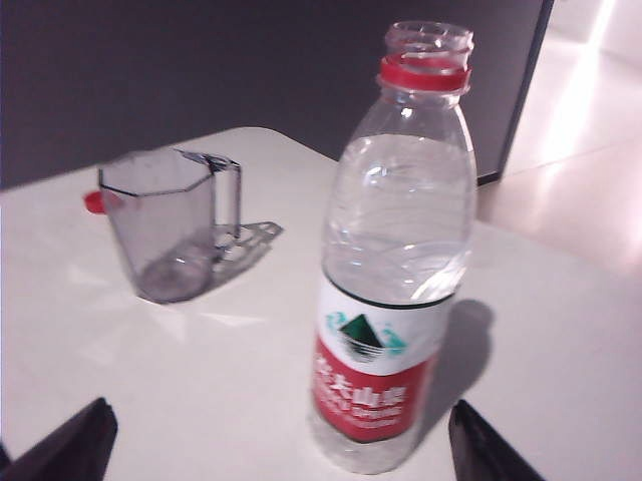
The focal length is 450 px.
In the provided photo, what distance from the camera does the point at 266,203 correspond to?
1.714ft

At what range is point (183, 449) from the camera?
0.879ft

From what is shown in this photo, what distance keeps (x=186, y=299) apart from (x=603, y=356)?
0.329 meters

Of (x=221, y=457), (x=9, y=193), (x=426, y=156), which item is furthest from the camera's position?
(x=9, y=193)

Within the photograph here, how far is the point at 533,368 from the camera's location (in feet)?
1.101

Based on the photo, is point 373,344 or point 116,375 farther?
point 116,375

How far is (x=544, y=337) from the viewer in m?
0.362

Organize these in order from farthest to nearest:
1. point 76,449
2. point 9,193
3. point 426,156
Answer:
point 9,193 > point 426,156 > point 76,449

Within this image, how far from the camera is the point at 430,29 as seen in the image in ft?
0.529

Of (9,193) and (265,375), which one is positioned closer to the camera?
(265,375)

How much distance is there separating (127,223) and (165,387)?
114mm

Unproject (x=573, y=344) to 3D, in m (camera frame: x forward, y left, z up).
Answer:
(0.358, -0.192, -0.082)

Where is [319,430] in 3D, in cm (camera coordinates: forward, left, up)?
(25.8, 0.4, -10.8)

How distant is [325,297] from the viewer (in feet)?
0.672

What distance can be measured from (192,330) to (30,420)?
0.113m

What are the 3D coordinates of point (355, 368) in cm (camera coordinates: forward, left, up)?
(20.8, -1.3, -5.9)

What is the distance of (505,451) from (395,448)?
0.179 m

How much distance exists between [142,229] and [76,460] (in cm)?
25.5

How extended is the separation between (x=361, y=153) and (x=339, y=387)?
11.5 cm

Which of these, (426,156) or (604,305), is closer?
(426,156)

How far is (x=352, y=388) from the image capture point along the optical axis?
21.5cm

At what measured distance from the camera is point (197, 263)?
36.6 centimetres

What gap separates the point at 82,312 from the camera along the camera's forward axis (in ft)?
1.180
